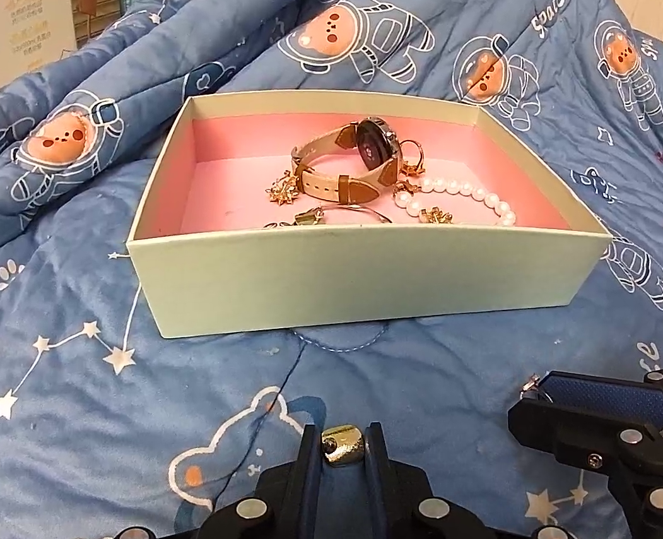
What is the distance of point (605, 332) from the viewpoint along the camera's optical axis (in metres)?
0.162

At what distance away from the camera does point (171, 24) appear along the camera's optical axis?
214 mm

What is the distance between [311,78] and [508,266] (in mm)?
198

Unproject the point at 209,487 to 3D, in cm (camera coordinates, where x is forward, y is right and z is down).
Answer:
(10.2, -3.9, 6.6)

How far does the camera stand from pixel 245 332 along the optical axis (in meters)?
0.149

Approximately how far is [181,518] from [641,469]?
0.131 metres

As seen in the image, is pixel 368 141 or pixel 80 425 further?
pixel 368 141

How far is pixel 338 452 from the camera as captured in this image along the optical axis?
11.3 cm

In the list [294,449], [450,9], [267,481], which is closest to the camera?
[267,481]

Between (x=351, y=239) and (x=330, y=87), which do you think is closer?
(x=351, y=239)

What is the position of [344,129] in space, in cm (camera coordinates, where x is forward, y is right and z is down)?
(23.7, 0.8, -9.0)

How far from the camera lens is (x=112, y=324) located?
0.141 metres

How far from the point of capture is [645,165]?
327 mm

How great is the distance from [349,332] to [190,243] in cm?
7.4

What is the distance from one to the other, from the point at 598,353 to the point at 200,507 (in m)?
0.183

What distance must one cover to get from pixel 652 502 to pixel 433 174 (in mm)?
235

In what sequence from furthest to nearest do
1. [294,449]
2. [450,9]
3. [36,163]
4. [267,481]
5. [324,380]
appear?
1. [450,9]
2. [36,163]
3. [324,380]
4. [294,449]
5. [267,481]

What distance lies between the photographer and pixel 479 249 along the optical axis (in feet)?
0.451

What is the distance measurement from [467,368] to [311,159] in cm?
16.0

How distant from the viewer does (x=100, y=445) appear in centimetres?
10.3

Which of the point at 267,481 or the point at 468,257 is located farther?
the point at 468,257

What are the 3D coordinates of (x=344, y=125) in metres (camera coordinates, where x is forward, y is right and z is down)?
(0.247, 0.008, -0.097)

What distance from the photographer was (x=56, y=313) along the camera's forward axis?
0.453 ft
